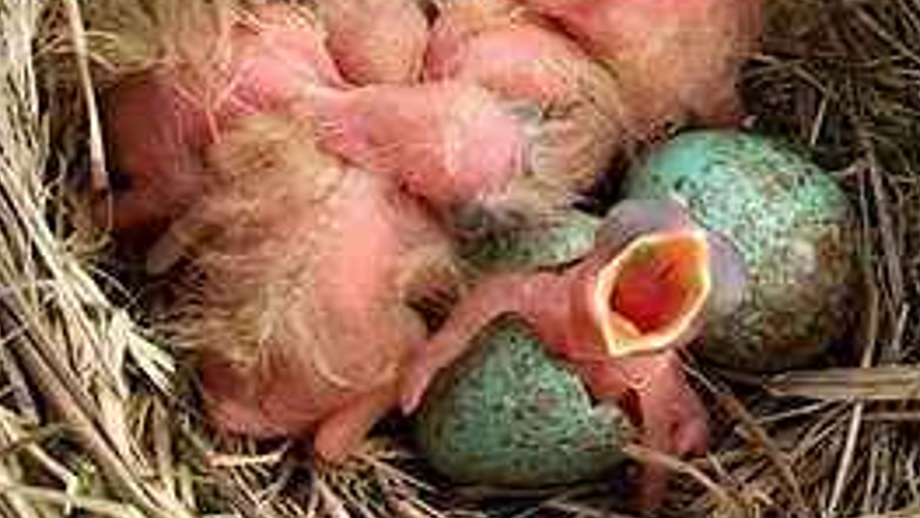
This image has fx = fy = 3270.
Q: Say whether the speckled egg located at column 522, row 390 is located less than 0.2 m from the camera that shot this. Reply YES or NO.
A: NO
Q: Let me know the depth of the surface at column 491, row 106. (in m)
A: 0.322 m
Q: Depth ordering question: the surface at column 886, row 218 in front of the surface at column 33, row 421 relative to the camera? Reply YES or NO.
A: NO
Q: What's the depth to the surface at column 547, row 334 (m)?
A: 0.308 m
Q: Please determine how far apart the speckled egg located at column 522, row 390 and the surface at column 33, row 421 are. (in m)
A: 0.054 m
